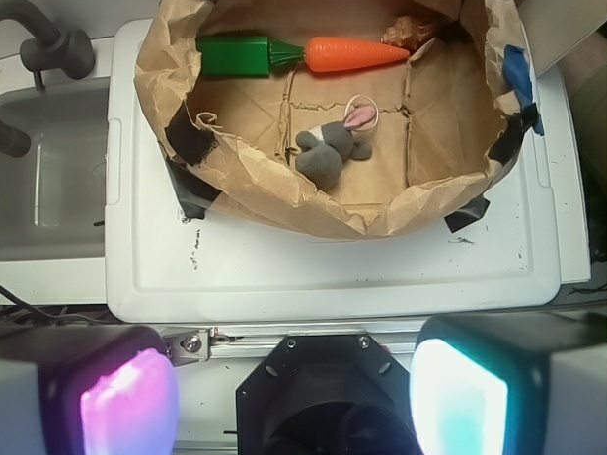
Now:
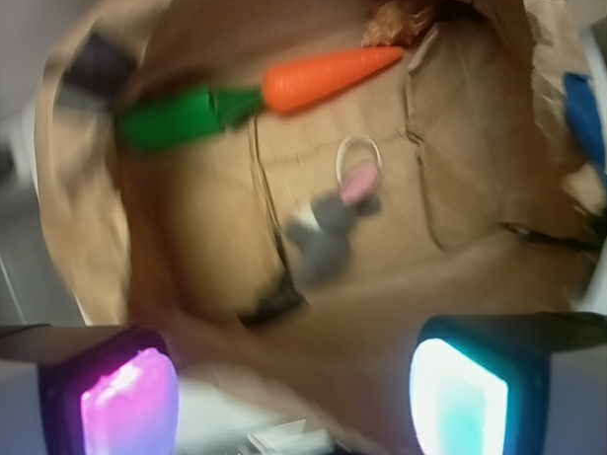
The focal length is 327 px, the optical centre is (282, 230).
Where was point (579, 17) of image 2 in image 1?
[544, 57]
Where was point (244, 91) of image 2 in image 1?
[293, 47]
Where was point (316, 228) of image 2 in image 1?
[321, 141]
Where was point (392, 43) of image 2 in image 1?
[402, 46]
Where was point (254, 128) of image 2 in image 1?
[291, 79]
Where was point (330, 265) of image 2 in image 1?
[326, 169]
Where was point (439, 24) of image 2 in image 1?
[438, 39]
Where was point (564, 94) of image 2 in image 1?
[503, 57]
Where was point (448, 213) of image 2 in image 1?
[422, 171]
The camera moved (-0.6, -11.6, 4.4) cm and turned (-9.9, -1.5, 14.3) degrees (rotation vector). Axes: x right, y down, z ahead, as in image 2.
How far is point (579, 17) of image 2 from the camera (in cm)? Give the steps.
Match in image 1: (544, 57)
Lens distortion: too large to triangulate
Depth ≈ 18.9 cm
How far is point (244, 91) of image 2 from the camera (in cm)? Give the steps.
Match in image 1: (293, 47)
Lens distortion: small
With the camera's turn undone = (293, 47) rotated by (9.9, 1.5, -14.3) degrees = (245, -33)
Disparity in y = -33 − 91 = -124 px
Pixels from centre = -33 − 230 = -263 px
Depth = (focal length × move down − pixels from centre × move ahead) / disparity = (327 × (-11.6) − (-263) × 4.4) / (-124) = (-3793.2 − (-1157.2)) / (-124) = -2636 / (-124) = 21.3 cm
